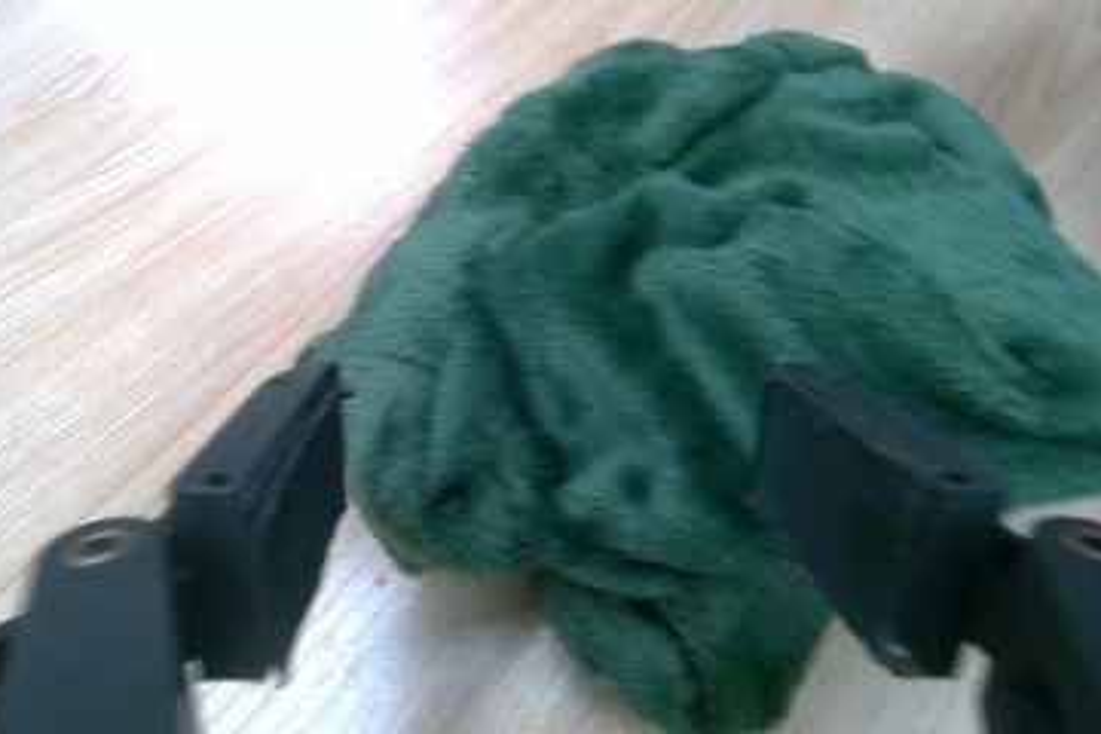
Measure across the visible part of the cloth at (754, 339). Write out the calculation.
True size: about 14.5 cm
Edge pixels: (411, 567), (1018, 165)
Apparent size = sqrt((1018 - 411)^2 + (567 - 165)^2) = 728 px
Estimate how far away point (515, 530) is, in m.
0.121
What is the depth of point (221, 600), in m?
0.067
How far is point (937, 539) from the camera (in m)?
0.064
